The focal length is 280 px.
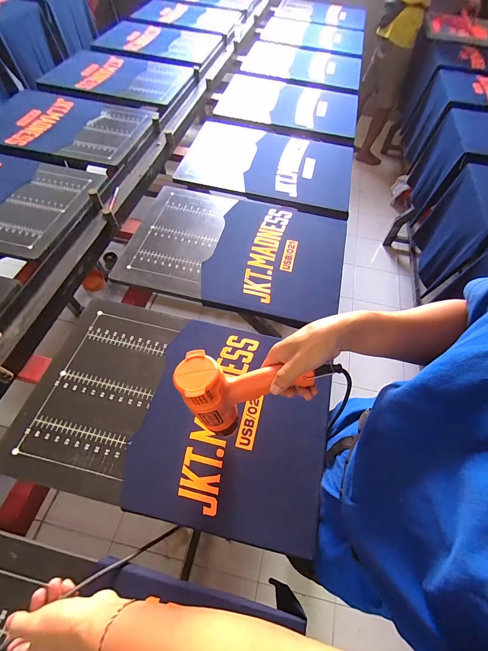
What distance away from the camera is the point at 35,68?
2.04m

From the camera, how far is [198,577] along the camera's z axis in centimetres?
108.1

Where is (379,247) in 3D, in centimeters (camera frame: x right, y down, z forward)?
(105.5, -58.7, 219.6)

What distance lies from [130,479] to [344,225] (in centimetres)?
88.9

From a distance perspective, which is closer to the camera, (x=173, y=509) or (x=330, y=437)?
(x=173, y=509)

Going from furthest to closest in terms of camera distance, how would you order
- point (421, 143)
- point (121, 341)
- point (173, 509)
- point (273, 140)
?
point (421, 143), point (273, 140), point (121, 341), point (173, 509)

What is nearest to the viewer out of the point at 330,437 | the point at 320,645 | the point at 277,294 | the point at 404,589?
the point at 320,645

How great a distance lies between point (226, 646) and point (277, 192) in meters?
1.07

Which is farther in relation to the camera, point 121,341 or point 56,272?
point 56,272

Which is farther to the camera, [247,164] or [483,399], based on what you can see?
[247,164]

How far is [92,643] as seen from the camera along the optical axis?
280 mm

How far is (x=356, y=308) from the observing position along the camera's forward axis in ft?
6.05

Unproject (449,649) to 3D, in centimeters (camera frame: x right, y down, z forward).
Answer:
(18.1, 28.6, 22.1)

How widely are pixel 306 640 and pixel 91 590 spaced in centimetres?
32.8

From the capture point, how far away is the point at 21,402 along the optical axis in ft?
4.60

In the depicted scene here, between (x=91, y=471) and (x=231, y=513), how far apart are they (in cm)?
26.5

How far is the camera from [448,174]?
4.232 feet

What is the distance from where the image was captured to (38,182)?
38.88 inches

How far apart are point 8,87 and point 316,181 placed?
2.06m

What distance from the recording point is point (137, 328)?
0.67 m

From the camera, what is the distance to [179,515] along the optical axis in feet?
1.53

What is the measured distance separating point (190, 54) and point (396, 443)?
2357mm

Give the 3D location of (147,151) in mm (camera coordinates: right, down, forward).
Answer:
(-350, -626, 1084)
